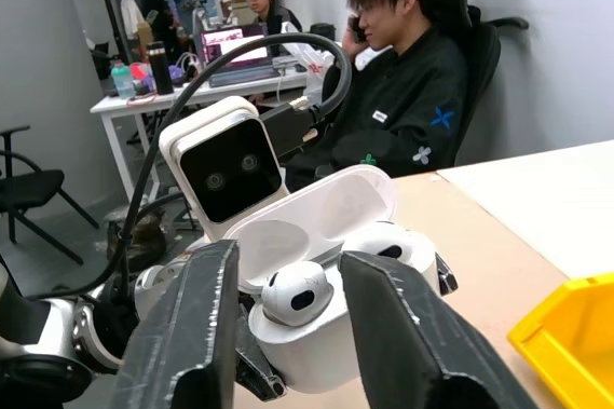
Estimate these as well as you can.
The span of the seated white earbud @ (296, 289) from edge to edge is 2.2 cm.
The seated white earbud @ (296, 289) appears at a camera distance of 13.0 cm.
